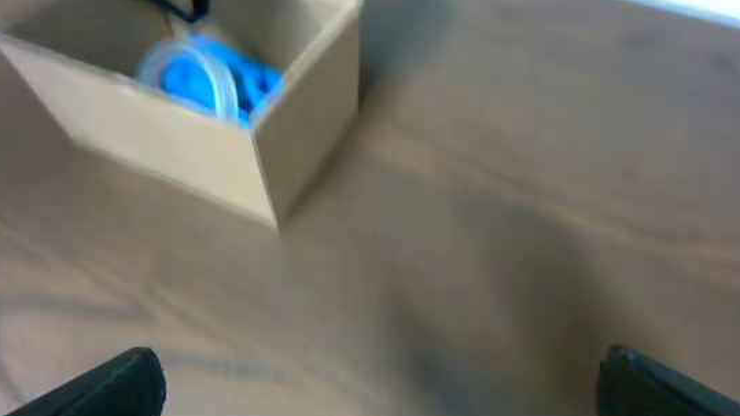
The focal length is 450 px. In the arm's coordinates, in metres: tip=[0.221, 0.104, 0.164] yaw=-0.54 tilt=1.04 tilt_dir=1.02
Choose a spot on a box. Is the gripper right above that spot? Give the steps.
Box: pixel (73, 44)
Going straight down, the gripper lands: below the picture
Offset right in the picture ≈ -0.220 m
Offset up in the picture ≈ 0.259 m
Picture right, in the arm's axes = (cos(yaw), sin(yaw)) = (cos(-0.54), sin(-0.54)) = (0.858, -0.514)
Picture up, in the arm's axes = (-sin(yaw), cos(yaw)) = (0.514, 0.858)
Move = offset right · picture right + offset up · picture up = -0.220 · (0.858, -0.514) + 0.259 · (0.514, 0.858) = (-0.056, 0.335) m
New position = tip + move = (0.221, 0.104) + (-0.056, 0.335) = (0.165, 0.439) m
Distance to move = √((-0.056)² + 0.335²) = 0.340 m
Lined up (within 0.02 m)? 0.340 ≥ 0.02, so no
